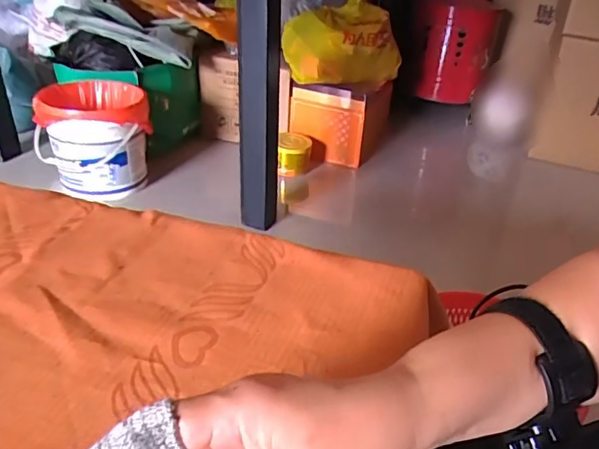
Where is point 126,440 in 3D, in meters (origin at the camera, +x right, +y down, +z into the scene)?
(-0.067, 0.086, 0.215)

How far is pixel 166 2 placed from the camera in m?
1.549

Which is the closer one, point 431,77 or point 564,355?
point 564,355

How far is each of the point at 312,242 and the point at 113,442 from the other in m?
1.672

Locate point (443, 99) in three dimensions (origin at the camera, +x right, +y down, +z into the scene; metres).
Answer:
(0.659, -0.570, 2.250)

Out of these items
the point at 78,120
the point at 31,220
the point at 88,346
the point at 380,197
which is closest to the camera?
the point at 88,346

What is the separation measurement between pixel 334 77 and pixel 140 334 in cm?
141.5

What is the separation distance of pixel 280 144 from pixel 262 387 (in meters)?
1.513

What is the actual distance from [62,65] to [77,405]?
4.688ft

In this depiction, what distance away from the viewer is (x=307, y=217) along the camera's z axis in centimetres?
183.0

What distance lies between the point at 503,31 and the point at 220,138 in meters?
1.363

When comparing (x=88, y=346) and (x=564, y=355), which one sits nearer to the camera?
(x=564, y=355)

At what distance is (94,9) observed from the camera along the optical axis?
1614mm

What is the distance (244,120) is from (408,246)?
0.997m

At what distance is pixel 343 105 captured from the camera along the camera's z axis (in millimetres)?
1706

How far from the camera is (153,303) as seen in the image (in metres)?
0.387

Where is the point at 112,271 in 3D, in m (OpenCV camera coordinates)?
(-0.141, 0.036, 0.414)

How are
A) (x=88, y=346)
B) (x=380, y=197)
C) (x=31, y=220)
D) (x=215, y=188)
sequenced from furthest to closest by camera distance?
(x=380, y=197), (x=215, y=188), (x=31, y=220), (x=88, y=346)

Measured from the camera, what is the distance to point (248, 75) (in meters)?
1.229

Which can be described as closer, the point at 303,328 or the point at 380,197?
the point at 303,328

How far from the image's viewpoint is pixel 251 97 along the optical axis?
1259 millimetres

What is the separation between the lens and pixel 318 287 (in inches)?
15.96

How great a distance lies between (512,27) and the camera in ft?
7.297
